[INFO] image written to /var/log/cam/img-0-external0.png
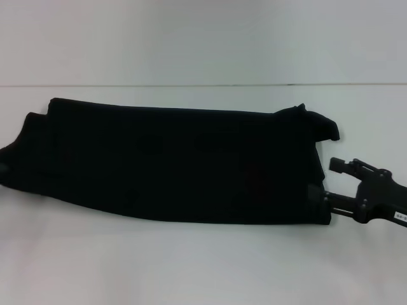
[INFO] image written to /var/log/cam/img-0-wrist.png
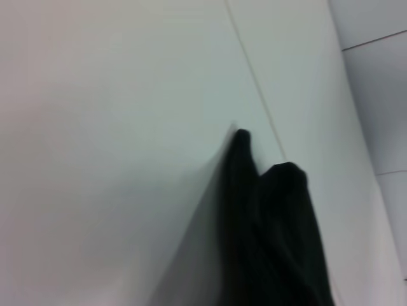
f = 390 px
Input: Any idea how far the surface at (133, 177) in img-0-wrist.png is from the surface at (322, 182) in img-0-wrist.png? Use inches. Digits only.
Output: 15.6
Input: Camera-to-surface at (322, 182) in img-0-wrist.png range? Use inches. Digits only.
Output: 21.2
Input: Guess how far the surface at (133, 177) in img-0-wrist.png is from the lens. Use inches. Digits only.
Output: 7.9
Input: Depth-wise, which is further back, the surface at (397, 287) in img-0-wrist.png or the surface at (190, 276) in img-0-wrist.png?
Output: surface at (397, 287) in img-0-wrist.png
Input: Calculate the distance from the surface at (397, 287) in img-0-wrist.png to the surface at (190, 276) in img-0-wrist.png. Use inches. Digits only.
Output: 37.9
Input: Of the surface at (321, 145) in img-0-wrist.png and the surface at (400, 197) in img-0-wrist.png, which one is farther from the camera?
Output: surface at (400, 197) in img-0-wrist.png
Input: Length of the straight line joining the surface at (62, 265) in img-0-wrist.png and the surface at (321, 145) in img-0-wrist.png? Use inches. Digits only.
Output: 18.9
